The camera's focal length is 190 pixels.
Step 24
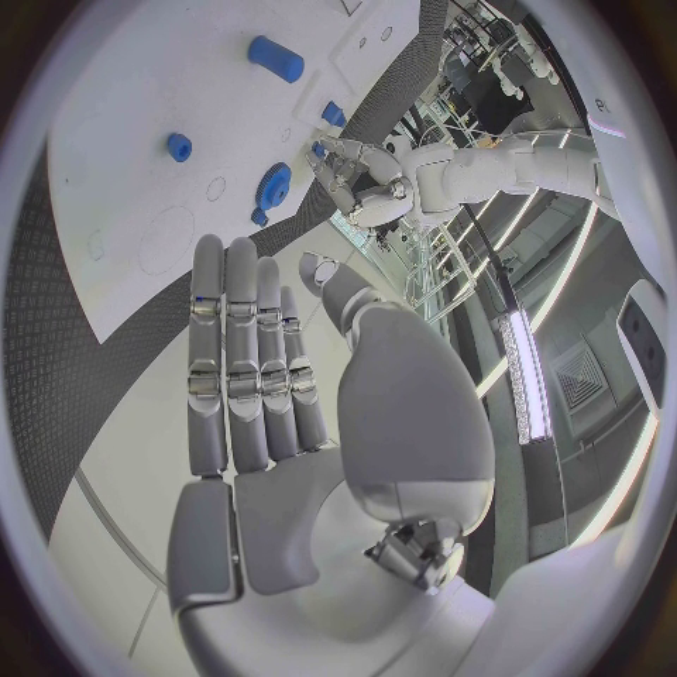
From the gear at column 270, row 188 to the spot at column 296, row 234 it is 34.7 cm.
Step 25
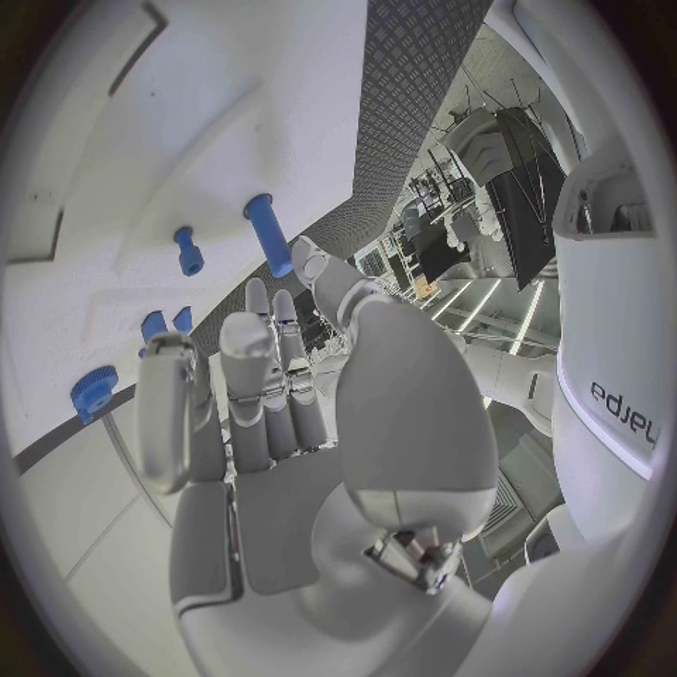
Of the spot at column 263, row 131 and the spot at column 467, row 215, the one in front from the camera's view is the spot at column 263, row 131.
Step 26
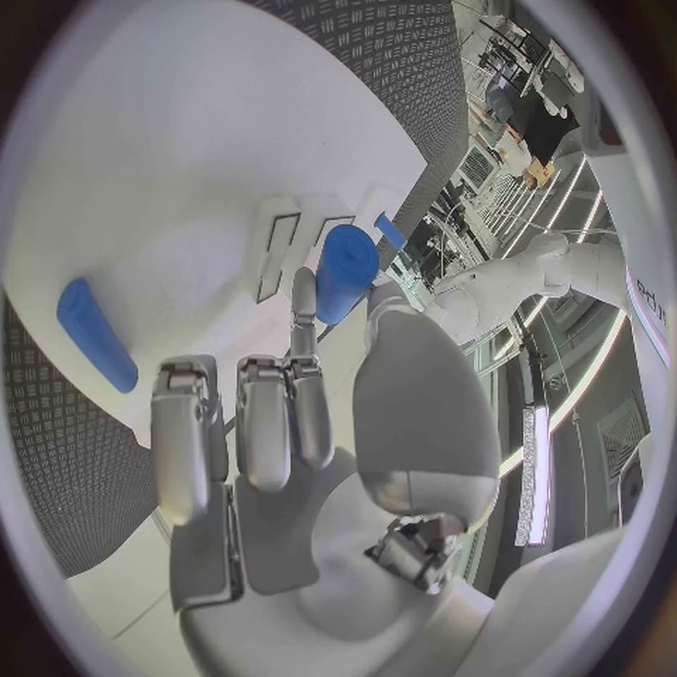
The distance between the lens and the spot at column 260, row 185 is 8.4 cm.
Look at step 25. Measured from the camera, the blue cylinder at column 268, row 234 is 10.9 cm away.
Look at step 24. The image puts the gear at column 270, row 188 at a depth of 21.6 cm.
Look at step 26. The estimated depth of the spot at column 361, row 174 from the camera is 14.0 cm.
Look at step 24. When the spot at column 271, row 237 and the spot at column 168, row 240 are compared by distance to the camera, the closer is the spot at column 168, row 240.
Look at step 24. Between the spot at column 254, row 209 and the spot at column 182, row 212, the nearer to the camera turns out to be the spot at column 182, row 212.
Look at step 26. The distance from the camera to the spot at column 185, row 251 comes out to 7.4 cm.
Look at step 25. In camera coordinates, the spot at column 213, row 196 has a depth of 8.1 cm.
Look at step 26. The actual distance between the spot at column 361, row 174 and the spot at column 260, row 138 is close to 10.3 cm.
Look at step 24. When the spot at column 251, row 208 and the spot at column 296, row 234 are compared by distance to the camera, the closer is the spot at column 251, row 208.
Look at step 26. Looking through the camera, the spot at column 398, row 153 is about 15.5 cm away.
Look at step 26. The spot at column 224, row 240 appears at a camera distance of 9.0 cm.
